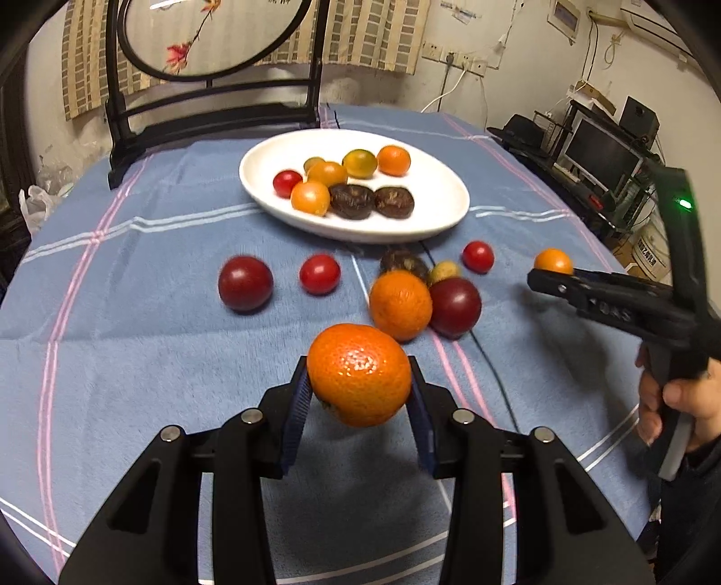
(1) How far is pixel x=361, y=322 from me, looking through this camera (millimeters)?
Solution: Roughly 194 millimeters.
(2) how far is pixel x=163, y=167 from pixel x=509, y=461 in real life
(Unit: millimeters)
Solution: The distance is about 478 millimeters.
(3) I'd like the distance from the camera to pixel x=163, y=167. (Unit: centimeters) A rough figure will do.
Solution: Maybe 31 centimeters.
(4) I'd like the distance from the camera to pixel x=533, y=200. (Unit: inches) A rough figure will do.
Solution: Roughly 15 inches.
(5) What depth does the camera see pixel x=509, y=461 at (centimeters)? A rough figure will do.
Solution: Depth: 6 centimeters.
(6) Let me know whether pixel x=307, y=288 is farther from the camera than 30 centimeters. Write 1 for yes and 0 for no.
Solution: 0
